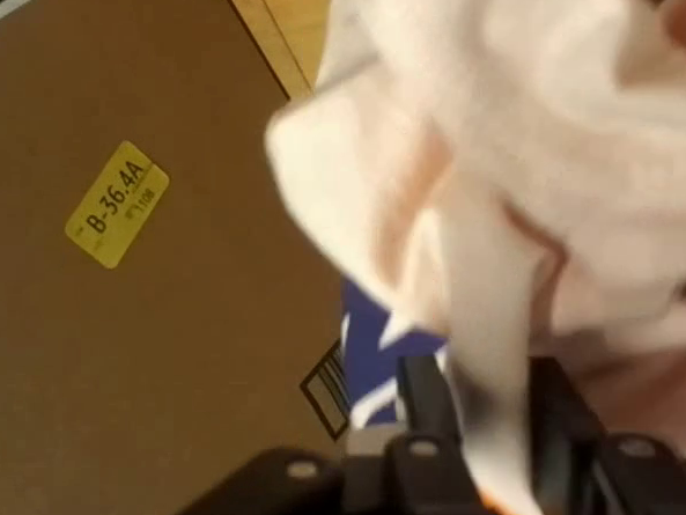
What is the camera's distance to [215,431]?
35.9cm

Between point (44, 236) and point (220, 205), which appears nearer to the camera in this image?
point (44, 236)

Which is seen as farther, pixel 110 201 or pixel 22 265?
pixel 110 201

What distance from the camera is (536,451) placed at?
159 millimetres

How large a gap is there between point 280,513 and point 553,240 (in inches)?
3.26

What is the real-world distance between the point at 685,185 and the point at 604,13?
0.116 feet

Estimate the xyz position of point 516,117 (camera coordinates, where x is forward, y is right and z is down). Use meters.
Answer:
(0.161, 0.032, -0.026)

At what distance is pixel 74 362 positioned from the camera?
0.318 metres

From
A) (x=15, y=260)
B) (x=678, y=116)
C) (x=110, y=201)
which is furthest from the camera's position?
(x=110, y=201)

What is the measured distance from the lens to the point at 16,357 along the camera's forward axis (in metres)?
0.304

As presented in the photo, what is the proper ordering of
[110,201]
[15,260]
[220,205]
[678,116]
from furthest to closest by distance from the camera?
1. [220,205]
2. [110,201]
3. [15,260]
4. [678,116]

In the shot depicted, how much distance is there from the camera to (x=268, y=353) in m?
0.383

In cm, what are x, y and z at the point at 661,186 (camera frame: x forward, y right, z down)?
(16.0, 5.9, -1.3)

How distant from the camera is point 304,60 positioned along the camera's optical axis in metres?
0.383

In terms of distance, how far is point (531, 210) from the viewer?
163mm

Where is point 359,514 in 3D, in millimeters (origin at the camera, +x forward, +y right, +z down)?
(118, 2, 36)

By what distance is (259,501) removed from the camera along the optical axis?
11.1 centimetres

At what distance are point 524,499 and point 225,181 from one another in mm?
244

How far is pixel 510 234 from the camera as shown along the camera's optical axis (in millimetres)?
162

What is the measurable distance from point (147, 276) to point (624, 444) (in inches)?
9.74

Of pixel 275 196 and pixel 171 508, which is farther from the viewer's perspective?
pixel 275 196

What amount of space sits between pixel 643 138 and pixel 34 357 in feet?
0.766

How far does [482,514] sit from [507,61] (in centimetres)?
8.9
